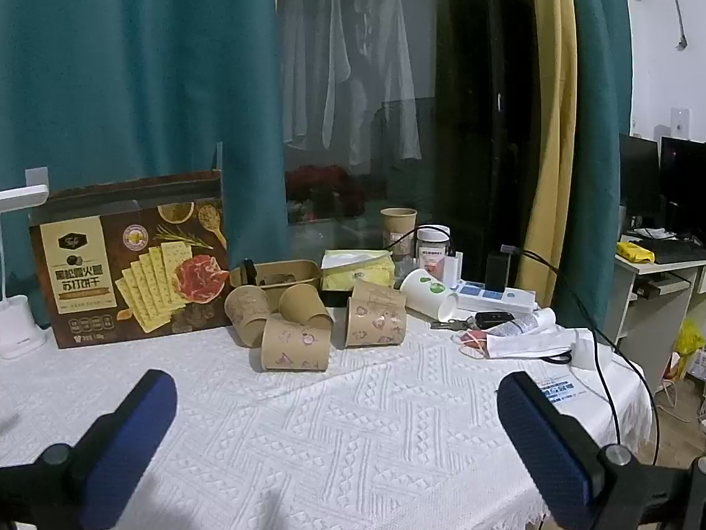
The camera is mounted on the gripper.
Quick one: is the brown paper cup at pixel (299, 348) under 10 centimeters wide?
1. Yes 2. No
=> 1
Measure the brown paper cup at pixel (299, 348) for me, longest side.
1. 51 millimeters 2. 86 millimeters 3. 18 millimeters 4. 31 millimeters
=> 2
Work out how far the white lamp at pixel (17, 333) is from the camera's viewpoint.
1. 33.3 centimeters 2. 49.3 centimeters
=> 2
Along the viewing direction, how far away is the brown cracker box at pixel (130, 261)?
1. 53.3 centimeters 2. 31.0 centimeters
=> 1
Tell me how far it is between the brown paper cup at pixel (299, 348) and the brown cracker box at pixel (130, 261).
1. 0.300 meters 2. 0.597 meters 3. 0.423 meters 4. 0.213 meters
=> 1
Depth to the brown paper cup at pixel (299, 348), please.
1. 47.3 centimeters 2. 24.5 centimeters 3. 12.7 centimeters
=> 1
